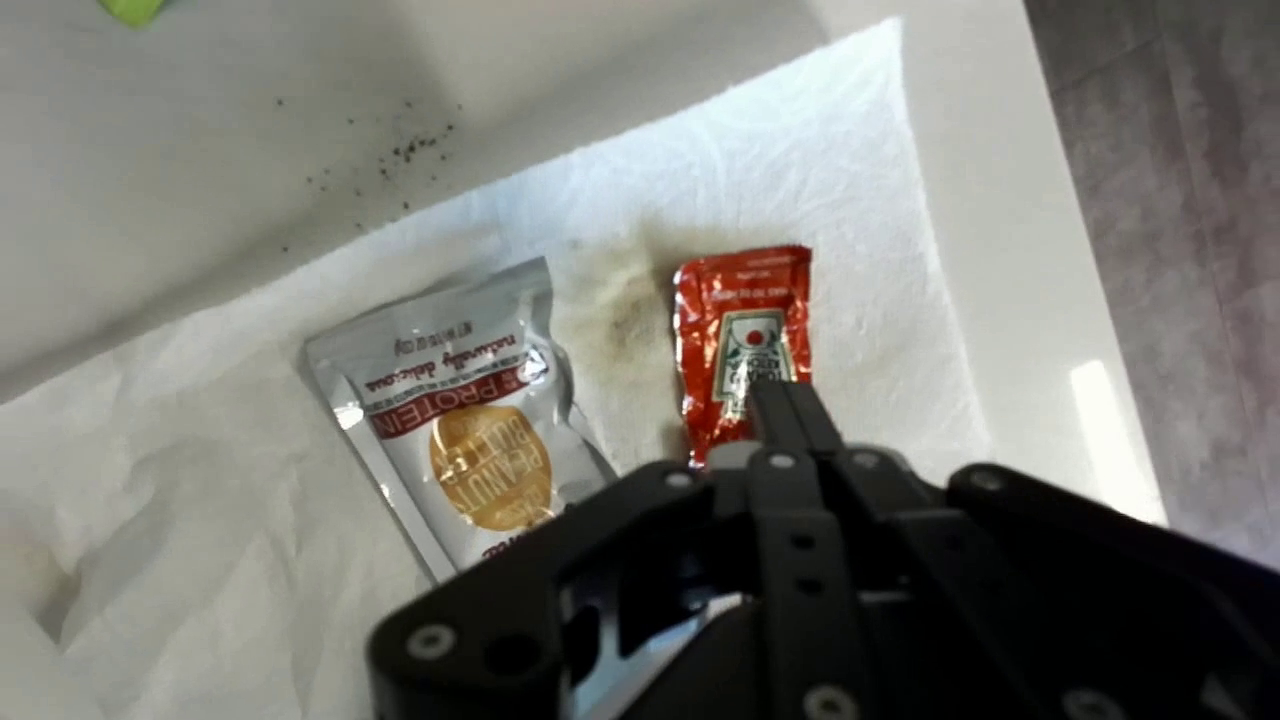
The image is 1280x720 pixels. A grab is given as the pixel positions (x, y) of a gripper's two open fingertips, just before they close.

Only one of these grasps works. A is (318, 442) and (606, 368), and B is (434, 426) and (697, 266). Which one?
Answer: A

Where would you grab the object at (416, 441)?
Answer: [[339, 481], [616, 365]]

